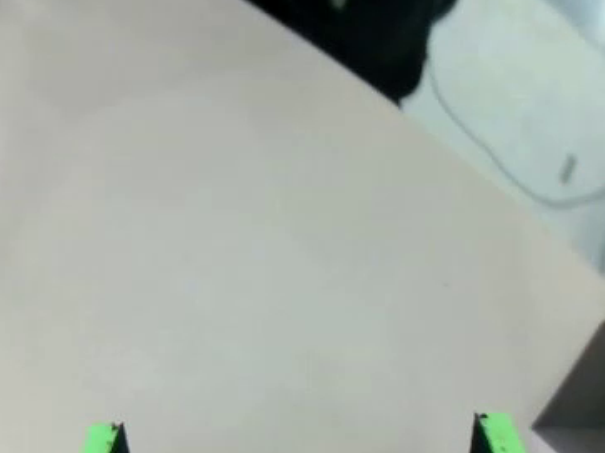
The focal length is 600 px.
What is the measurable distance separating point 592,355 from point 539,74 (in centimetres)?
138.5

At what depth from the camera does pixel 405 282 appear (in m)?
0.46

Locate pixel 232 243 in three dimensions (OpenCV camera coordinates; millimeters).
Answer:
(-53, 13, 458)

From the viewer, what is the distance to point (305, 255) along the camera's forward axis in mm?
460

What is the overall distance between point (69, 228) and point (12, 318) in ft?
0.28

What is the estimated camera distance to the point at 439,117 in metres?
1.56

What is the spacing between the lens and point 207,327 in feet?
1.44

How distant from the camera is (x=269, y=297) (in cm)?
44.9

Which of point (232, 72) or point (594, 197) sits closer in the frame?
point (232, 72)

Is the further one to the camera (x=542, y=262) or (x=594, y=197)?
(x=594, y=197)

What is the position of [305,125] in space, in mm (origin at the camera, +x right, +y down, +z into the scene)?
(3, -82, 490)

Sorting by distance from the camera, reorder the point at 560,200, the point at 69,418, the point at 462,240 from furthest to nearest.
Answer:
1. the point at 560,200
2. the point at 462,240
3. the point at 69,418

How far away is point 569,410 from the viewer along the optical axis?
39.9 centimetres

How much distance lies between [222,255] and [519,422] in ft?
0.87

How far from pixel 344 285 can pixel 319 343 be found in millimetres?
48

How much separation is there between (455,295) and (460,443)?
11.4cm

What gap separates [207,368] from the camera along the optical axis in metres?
0.43

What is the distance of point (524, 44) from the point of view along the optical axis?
64.93 inches

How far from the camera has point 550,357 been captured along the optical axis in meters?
0.45

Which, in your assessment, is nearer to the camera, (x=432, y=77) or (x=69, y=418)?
(x=69, y=418)

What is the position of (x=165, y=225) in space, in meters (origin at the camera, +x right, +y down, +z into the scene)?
(-0.105, -0.001, 0.459)

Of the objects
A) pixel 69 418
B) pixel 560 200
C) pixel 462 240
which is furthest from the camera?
pixel 560 200

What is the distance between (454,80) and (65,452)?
4.740 ft
